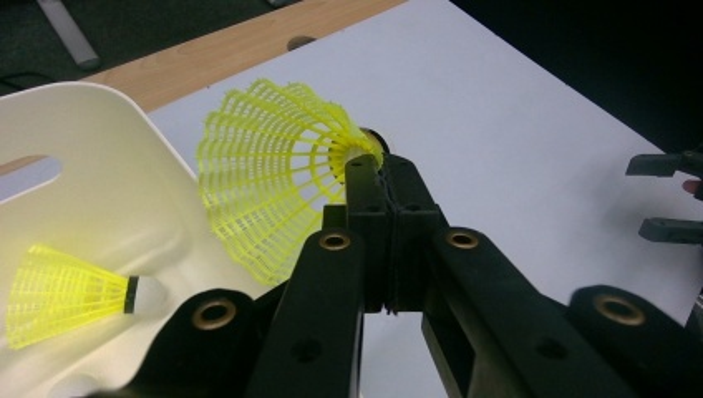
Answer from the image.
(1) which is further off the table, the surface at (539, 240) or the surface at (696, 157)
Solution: surface at (696, 157)
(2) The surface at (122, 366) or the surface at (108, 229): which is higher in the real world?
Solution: surface at (108, 229)
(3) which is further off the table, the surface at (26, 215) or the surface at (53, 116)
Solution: surface at (53, 116)
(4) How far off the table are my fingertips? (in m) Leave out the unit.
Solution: 0.209
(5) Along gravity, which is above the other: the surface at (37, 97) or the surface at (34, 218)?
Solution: surface at (37, 97)
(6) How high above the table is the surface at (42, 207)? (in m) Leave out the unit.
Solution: 0.073
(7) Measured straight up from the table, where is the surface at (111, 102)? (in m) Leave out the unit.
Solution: 0.140
